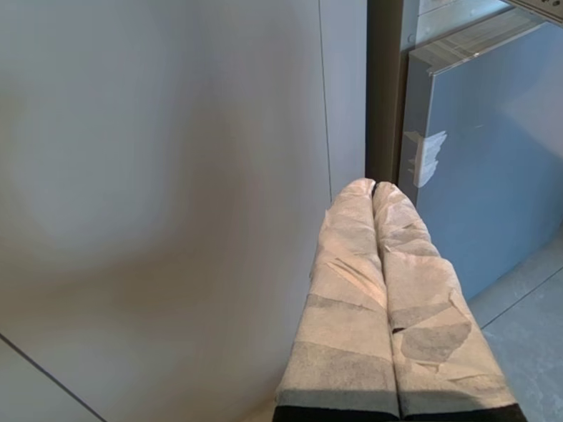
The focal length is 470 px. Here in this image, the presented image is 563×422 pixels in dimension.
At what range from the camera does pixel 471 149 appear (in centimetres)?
70.9

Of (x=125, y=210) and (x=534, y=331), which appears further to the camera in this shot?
(x=534, y=331)

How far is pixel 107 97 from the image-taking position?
456 mm

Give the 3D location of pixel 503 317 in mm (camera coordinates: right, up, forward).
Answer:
(566, -272, 1157)

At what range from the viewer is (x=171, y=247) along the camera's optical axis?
618 millimetres

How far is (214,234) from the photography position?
2.114 ft

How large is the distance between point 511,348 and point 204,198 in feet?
2.952

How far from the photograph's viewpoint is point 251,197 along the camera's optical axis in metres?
0.640

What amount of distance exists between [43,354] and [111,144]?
0.997ft

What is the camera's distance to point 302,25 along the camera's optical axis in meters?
0.520

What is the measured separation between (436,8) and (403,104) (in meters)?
0.127

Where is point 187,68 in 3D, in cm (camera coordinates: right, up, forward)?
(-9.2, 14.0, 47.8)

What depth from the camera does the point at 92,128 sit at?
18.36 inches

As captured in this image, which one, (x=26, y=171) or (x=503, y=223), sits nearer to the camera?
(x=26, y=171)

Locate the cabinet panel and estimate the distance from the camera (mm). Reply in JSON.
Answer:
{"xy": [88, 175], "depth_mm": 494}

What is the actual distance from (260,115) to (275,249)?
0.245 m

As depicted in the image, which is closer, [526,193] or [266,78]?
[266,78]

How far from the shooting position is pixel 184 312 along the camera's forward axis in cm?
71.2
